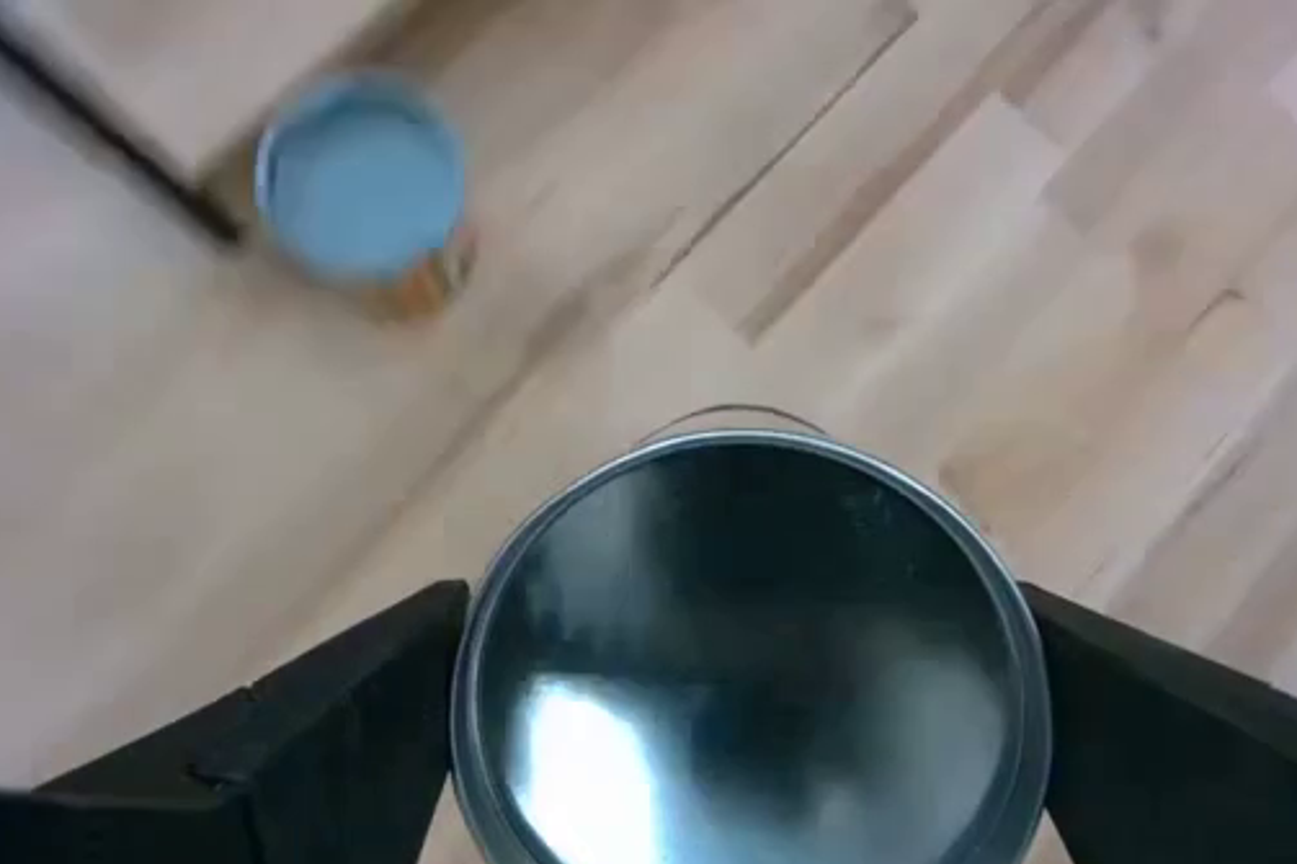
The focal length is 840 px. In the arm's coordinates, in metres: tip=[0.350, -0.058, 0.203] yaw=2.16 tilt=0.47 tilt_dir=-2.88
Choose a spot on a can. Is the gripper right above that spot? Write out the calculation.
Can: pixel (746, 677)
Where the gripper would land: (734, 618)
Error right in the picture ≈ -0.003 m
Error up in the picture ≈ -0.006 m
Picture right, in the arm's axes = (cos(yaw), sin(yaw)) = (cos(2.16), sin(2.16)) = (-0.556, 0.831)
Picture up, in the arm's axes = (-sin(yaw), cos(yaw)) = (-0.831, -0.556)
Move = error right × picture right + error up × picture up = -0.003 × (-0.556, 0.831) + (-0.006) × (-0.831, -0.556) = (0.007, 0.001) m
New position = tip + move = (0.350, -0.058) + (0.007, 0.001) = (0.357, -0.057) m
Length of the move = √(0.007² + 0.001²) = 0.007 m
Lined up (within 0.02 m)? 0.007 < 0.02, so yes
